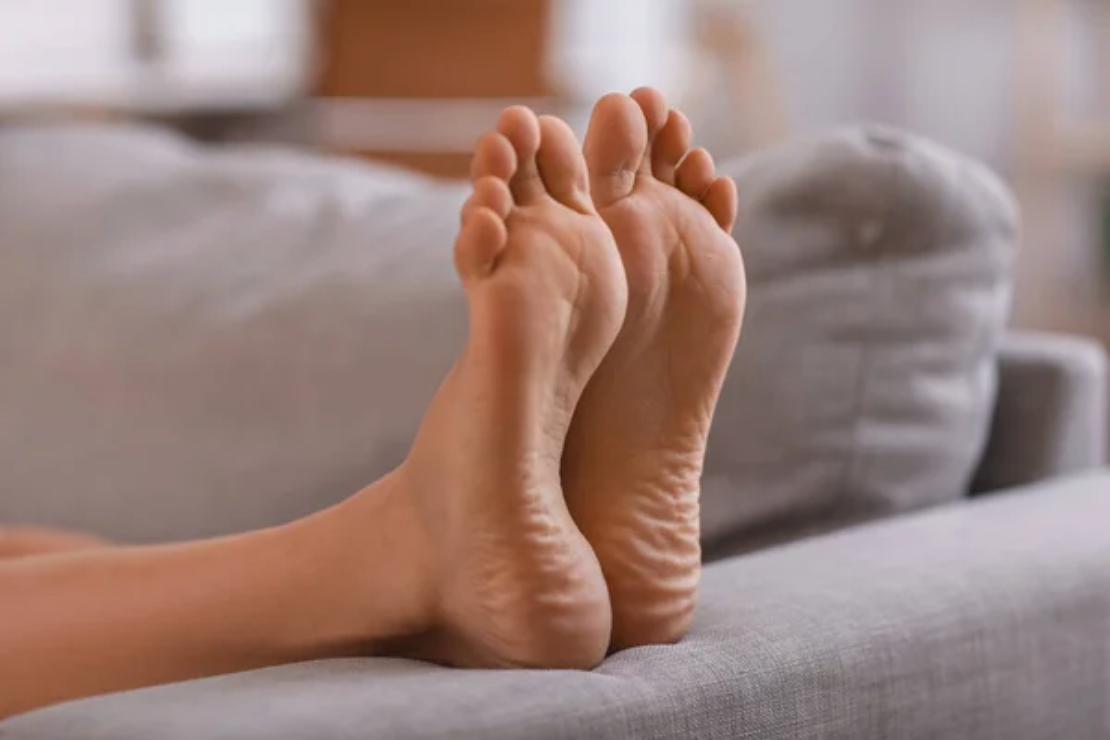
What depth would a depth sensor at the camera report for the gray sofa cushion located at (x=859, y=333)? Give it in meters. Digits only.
1.69
